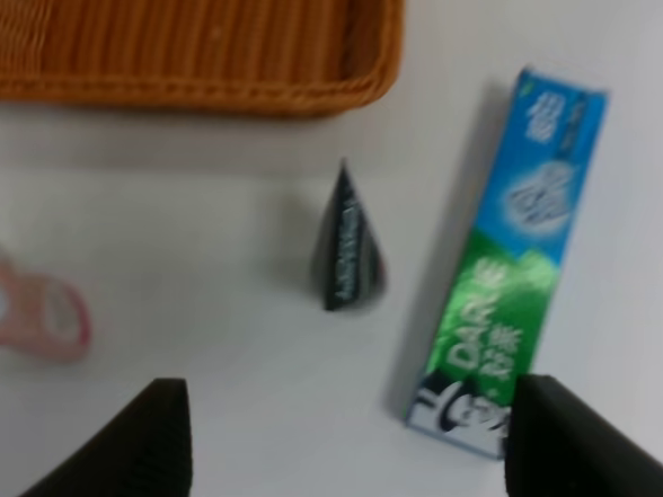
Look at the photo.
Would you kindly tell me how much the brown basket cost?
Sorry, the photo can't show that.

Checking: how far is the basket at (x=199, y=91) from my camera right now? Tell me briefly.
Roughly 14.9 in.

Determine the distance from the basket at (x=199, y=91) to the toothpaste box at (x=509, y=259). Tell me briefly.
7.9 in or so.

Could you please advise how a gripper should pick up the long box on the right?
Grip it gently across its narrow width near the middle, so the carton isn't crushed.

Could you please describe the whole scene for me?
A few objects sit on a pale surface: a brown basket-like container at the top, a dark pointed object near the middle, a pink rounded object at the left, and a long blue and green box at the right. Two dark shapes, probably the gripper's fingers, show at the bottom corners. The picture is somewhat blurry.

